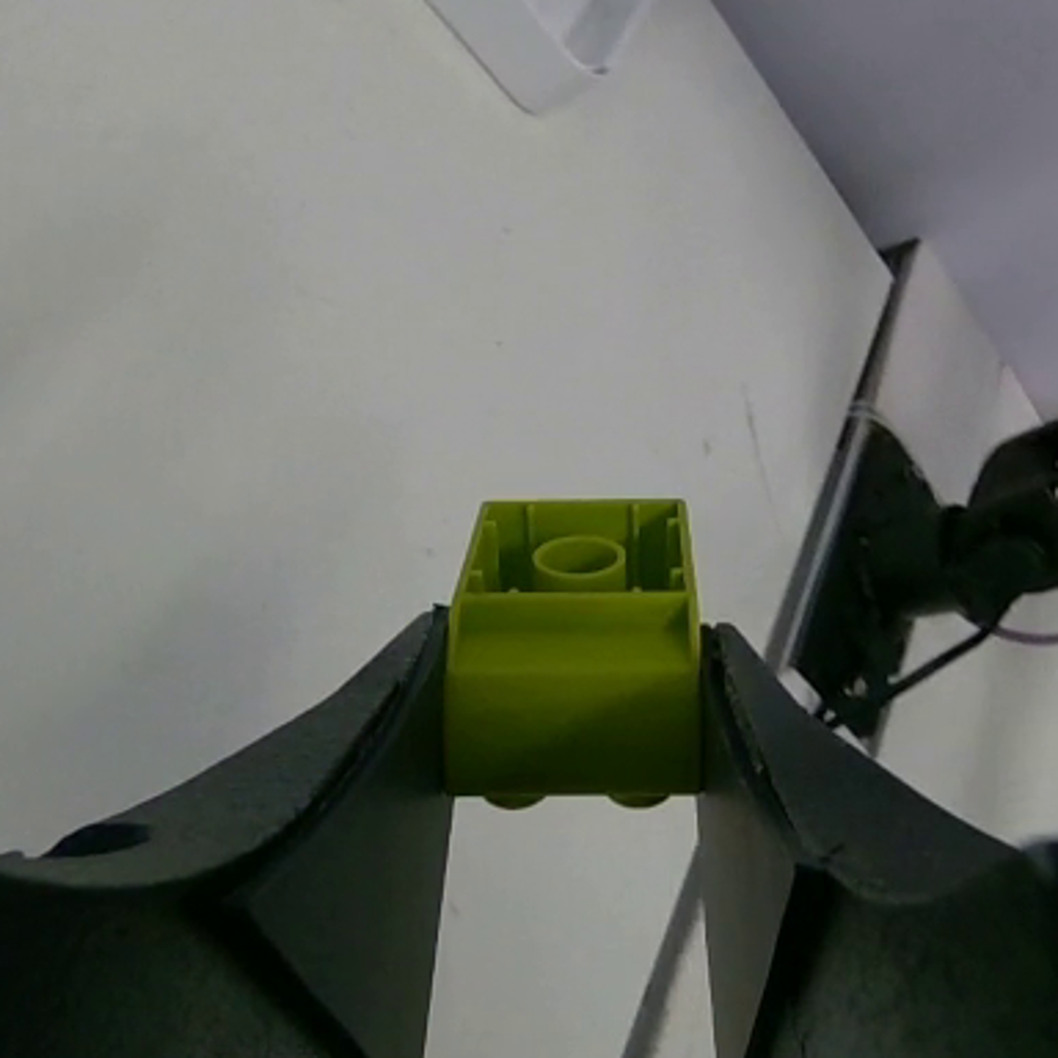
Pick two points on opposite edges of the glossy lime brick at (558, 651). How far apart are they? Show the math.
True size ≈ 3.0 cm
Endpoints: (450, 651), (698, 651)
Size in the image = 698 − 450 = 248 px
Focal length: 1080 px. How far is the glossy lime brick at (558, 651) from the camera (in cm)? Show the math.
Depth = focal length × true size / size in the image = 1080 × 3.0 / 248 = 13.1 cm
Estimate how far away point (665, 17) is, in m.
0.629
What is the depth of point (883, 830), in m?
0.079
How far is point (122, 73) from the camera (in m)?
0.374
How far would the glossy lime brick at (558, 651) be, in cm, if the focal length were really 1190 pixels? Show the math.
Depth = focal length × true size / size in the image = 1190 × 3.0 / 248 = 14.4 cm
